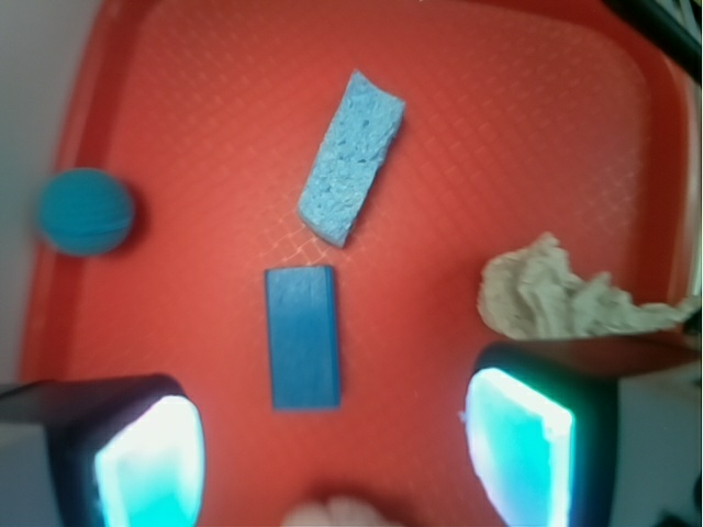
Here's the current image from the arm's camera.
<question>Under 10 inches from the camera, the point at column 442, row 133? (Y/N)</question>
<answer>Y</answer>
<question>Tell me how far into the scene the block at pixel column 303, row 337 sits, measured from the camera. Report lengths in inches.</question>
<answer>6.3 inches</answer>
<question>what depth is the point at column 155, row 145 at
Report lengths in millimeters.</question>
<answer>183 millimeters</answer>
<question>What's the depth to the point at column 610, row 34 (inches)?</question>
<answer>6.4 inches</answer>
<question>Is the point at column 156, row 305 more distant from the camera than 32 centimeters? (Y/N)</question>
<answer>N</answer>
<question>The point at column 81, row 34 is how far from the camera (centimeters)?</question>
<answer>18.0 centimeters</answer>
